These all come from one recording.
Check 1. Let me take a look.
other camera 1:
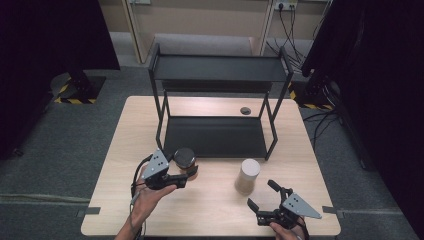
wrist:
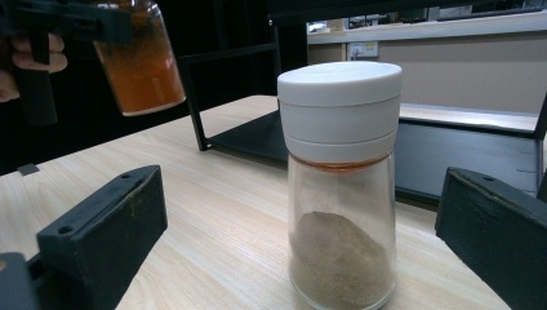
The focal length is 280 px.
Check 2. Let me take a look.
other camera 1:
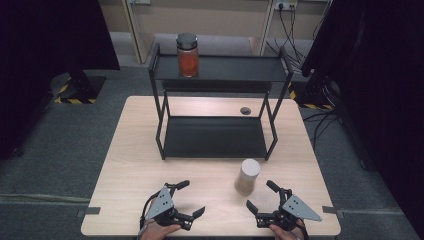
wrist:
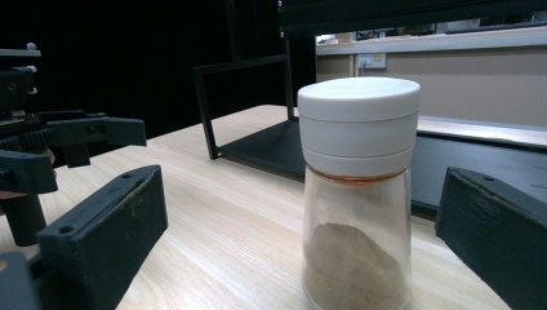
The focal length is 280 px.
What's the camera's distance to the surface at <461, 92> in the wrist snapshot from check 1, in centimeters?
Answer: About 144.4 centimeters.
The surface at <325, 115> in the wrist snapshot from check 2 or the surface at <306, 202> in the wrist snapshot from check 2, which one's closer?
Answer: The surface at <325, 115> in the wrist snapshot from check 2.
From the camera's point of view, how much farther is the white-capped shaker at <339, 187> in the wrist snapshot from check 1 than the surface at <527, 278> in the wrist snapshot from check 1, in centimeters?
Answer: About 6.3 centimeters.
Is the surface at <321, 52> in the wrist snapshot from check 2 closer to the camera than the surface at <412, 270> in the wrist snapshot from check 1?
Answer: No.
